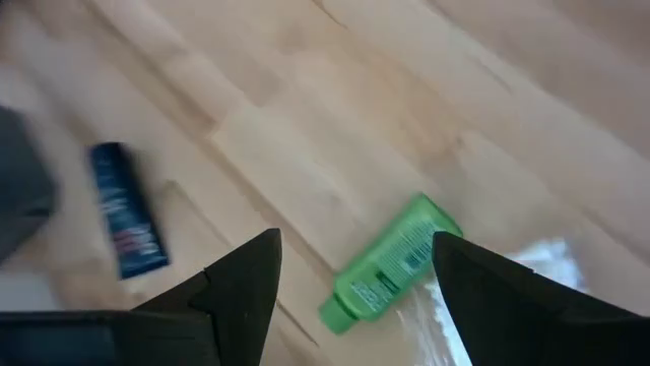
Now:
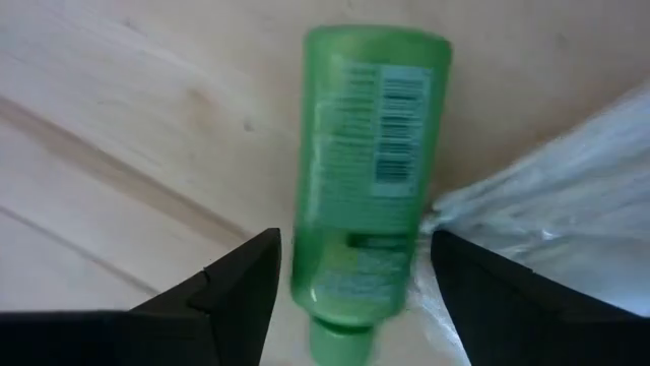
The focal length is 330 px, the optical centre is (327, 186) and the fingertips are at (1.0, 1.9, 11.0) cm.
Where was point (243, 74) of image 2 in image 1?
[361, 195]
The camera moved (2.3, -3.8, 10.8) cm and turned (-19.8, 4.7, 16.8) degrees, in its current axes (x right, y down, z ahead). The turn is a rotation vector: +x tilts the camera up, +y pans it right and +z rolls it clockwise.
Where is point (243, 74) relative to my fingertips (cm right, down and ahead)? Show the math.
In image 1: (361, 195)
Lens distortion: small
Corrected for the turn = (361, 195) rotated by (19.8, -4.7, -16.8) degrees = (319, 72)
Shift in x = 319 - 243 = 76 px
Pixels from centre = 319 - 327 = -8 px
Depth = (focal length * move right - pixels from centre * move ahead) / shift = (330 * 2.3 - (-8) * 10.8) / 76 = (759 - (-86.4)) / 76 = 845.4 / 76 = 11.1 cm
Right of the camera = (x - centre x) * depth / focal length = (243 - 327) * 11.1 / 330 = -2.8 cm
Down from the camera = (y - centre y) * depth / focal length = (74 - 186) * 11.1 / 330 = -3.8 cm
From the fingertips = (right, down, depth) - fingertips = (-2.8, -3.8, 11.1) - (1.0, 1.9, 11.0) = (-3.8, -5.7, 0.1) cm
If I closed now, would that point be between the fingertips? no
